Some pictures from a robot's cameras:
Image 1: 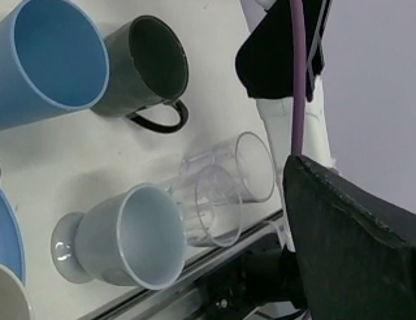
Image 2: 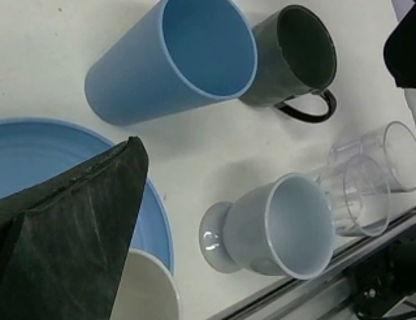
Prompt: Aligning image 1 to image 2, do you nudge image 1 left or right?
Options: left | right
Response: right

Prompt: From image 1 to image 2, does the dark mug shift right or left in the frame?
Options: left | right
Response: right

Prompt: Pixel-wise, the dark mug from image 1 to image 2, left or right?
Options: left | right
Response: right

